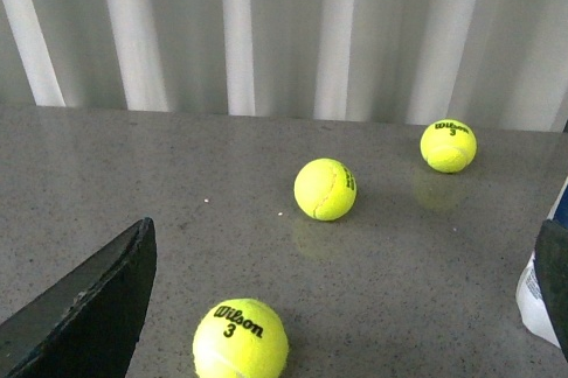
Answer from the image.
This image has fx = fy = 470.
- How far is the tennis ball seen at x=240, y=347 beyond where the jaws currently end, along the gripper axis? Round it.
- 12 cm in the pointing direction.
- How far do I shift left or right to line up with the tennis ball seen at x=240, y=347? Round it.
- Maybe 5 cm left.
